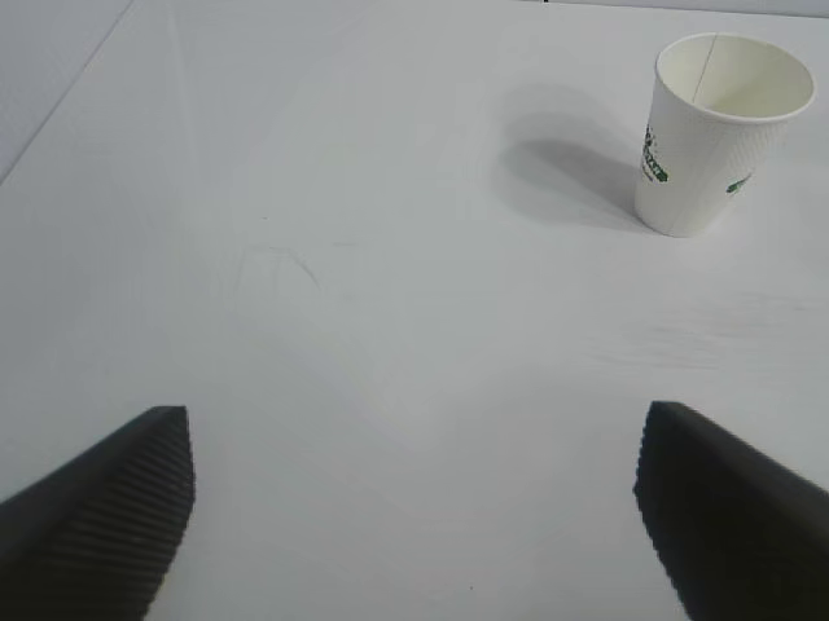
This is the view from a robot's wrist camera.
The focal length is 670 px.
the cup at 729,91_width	7.6 cm.
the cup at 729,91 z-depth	44.6 cm.
